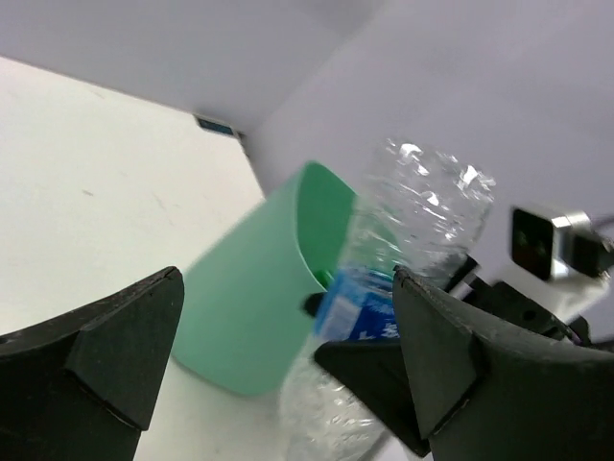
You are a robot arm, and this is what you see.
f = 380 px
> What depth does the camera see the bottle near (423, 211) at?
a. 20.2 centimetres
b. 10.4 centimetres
a
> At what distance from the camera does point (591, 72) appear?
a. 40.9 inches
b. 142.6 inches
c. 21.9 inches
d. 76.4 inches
c
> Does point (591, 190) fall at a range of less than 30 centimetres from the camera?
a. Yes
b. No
b
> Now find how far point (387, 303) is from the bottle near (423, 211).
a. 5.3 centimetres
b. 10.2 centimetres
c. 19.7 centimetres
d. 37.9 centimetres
a
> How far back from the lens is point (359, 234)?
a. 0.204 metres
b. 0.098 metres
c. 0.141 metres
a
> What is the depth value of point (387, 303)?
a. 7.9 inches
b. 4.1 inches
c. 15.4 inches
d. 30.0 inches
a
